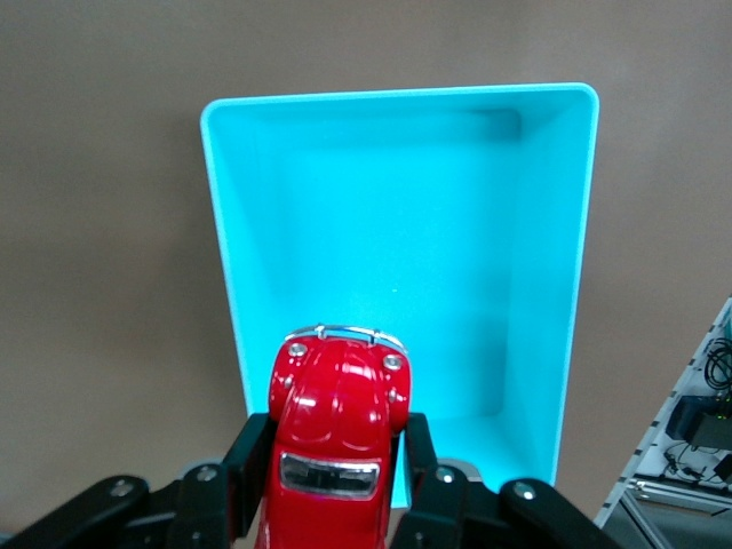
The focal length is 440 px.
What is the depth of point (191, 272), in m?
0.397
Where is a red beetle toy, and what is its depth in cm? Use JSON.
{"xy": [341, 378], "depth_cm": 13.5}
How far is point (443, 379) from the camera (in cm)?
44.3
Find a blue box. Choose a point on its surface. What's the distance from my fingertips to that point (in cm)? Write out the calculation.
Where the fingertips would meet: at (339, 437), depth ~ 16.4 cm
Blue box: at (413, 214), depth ~ 38.7 cm
Ahead = object depth - fingertip depth = 38.7 - 16.4 = 22.3 cm
Right of the fingertips ~ 5.0 cm
Down from the fingertips ~ -11.4 cm
Distance = sqrt(ahead**2 + right**2 + down**2) = sqrt(22.3**2 + 5.0**2 + (-11.4)**2) = 25.5 cm
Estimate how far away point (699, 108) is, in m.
0.373
